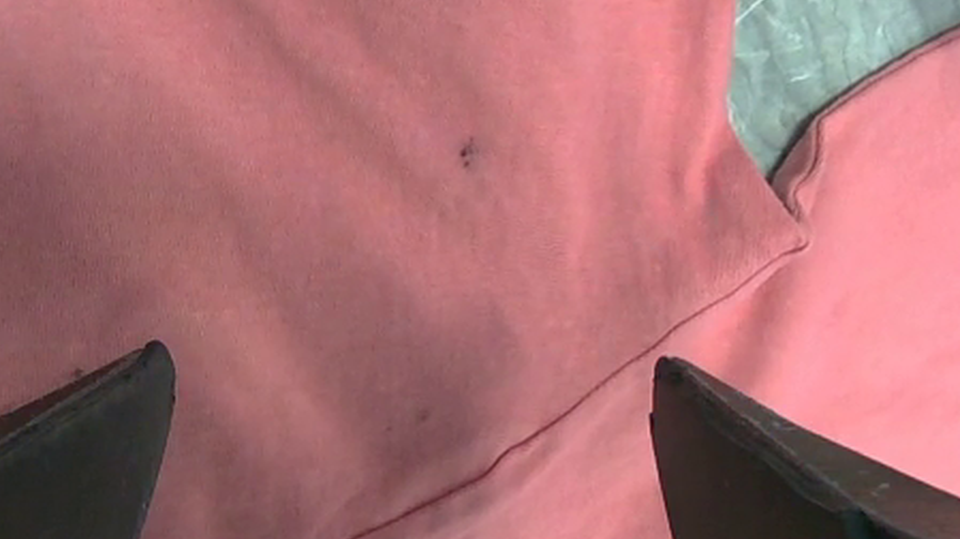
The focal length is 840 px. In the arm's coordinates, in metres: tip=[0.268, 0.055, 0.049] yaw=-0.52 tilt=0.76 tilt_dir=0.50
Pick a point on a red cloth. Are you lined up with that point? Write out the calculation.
Red cloth: at (304, 69)
Spot straight below the gripper: (336, 311)
Offset right in the image ≈ -0.006 m
Offset up in the image ≈ 0.052 m
Image right, in the arm's axes = (cos(yaw), sin(yaw)) = (cos(-0.52), sin(-0.52)) = (0.868, -0.497)
Image up, in the arm's axes = (-sin(yaw), cos(yaw)) = (0.497, 0.868)
Move = offset right × image right + offset up × image up = -0.006 × (0.868, -0.497) + 0.052 × (0.497, 0.868) = (0.021, 0.048) m
New position = tip + move = (0.268, 0.055) + (0.021, 0.048) = (0.289, 0.103) m
Length of the move = √(0.021² + 0.048²) = 0.052 m
Lined up (within 0.02 m)? 0.052 ≥ 0.02, so no
